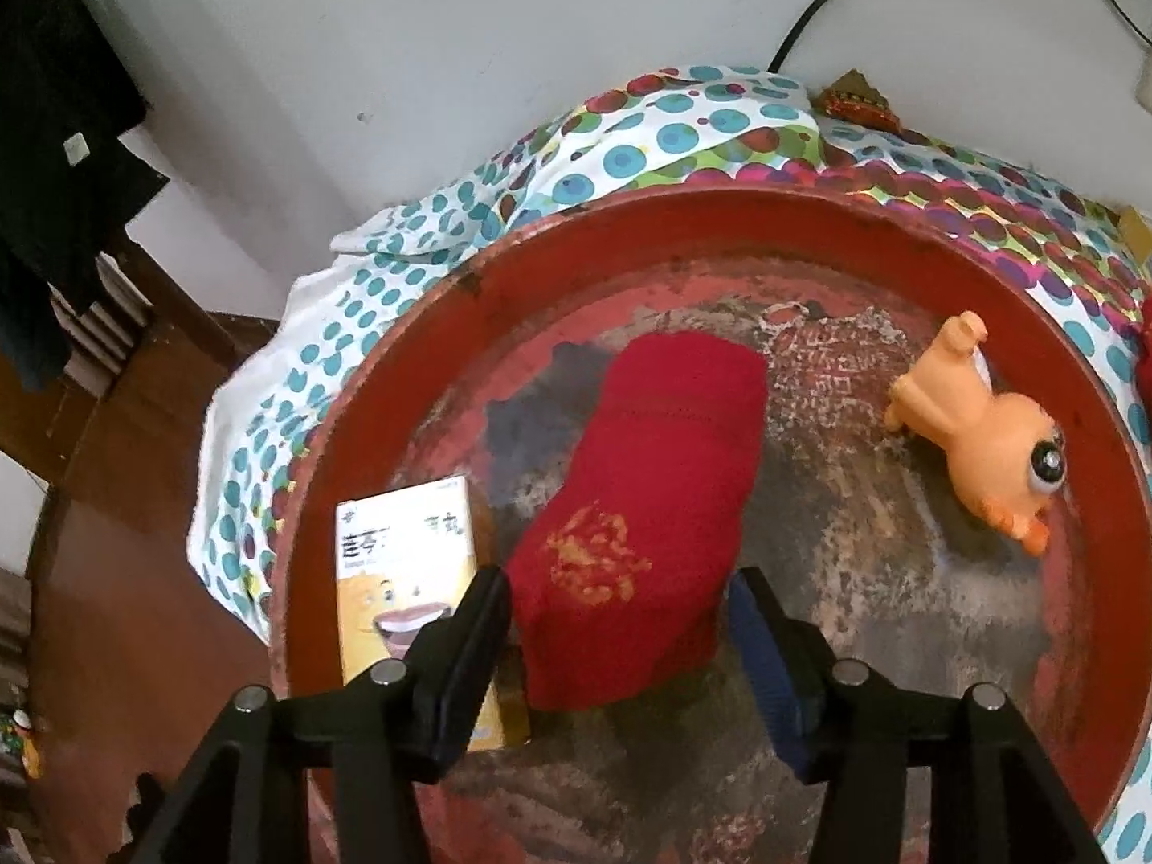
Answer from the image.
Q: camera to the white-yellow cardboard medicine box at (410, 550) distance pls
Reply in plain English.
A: Somewhere near 139 mm.
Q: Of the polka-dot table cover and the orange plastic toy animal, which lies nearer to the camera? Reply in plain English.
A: The orange plastic toy animal is nearer the lens.
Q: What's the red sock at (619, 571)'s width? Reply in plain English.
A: I'd say 52 mm.
